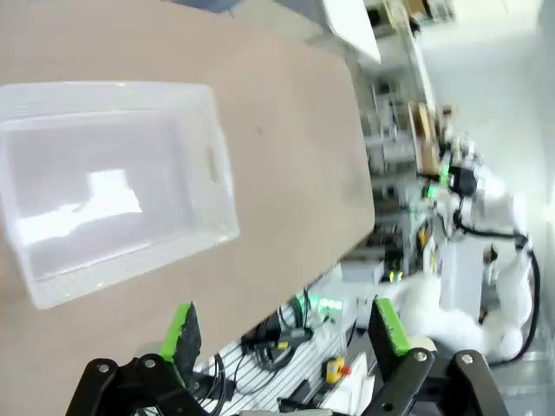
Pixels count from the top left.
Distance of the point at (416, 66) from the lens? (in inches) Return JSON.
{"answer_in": 121.0}
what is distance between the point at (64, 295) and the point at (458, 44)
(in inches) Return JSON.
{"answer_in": 173.9}
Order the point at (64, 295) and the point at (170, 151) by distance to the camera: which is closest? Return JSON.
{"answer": "point at (64, 295)"}
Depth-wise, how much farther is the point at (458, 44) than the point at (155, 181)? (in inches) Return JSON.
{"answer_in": 106.8}
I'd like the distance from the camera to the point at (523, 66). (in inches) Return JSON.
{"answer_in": 109.6}
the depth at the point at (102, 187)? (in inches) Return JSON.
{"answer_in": 13.8}
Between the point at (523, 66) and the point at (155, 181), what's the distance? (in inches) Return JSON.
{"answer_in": 175.4}
